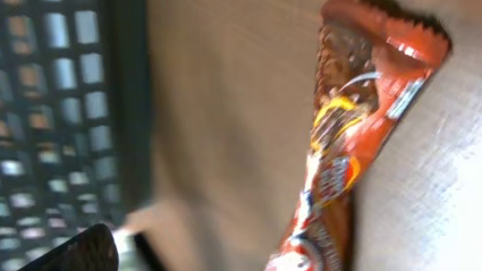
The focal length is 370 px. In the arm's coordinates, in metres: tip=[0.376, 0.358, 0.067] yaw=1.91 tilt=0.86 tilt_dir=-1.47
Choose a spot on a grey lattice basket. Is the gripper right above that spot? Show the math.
Grey lattice basket: pixel (31, 43)
Going straight down, the gripper lands at: (436, 170)
Error right in the image ≈ -0.256 m
Error up in the image ≈ 0.041 m
Image right, in the arm's axes = (cos(yaw), sin(yaw)) = (cos(1.91), sin(1.91)) = (-0.333, 0.943)
Image up, in the arm's axes = (-sin(yaw), cos(yaw)) = (-0.943, -0.333)
Move = error right * image right + error up * image up = -0.256 * (-0.333, 0.943) + 0.041 * (-0.943, -0.333) = (0.047, -0.255) m
New position = tip + move = (0.376, 0.358) + (0.047, -0.255) = (0.423, 0.103) m
Distance to move = sqrt(0.047^2 + (-0.255)^2) = 0.259 m
Lined up (within 0.02 m)? 0.259 >= 0.02, so no
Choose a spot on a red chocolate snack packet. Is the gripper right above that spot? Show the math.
Red chocolate snack packet: pixel (381, 54)
Going straight down, the gripper lands at: (436, 170)
Error right in the image ≈ -0.019 m
Error up in the image ≈ 0.044 m
Image right, in the arm's axes = (cos(yaw), sin(yaw)) = (cos(1.91), sin(1.91)) = (-0.333, 0.943)
Image up, in the arm's axes = (-sin(yaw), cos(yaw)) = (-0.943, -0.333)
Move = error right * image right + error up * image up = -0.019 * (-0.333, 0.943) + 0.044 * (-0.943, -0.333) = (-0.035, -0.033) m
New position = tip + move = (0.376, 0.358) + (-0.035, -0.033) = (0.341, 0.325) m
Distance to move = sqrt((-0.035)^2 + (-0.033)^2) = 0.048 m
Lined up (within 0.02 m)? 0.048 >= 0.02, so no
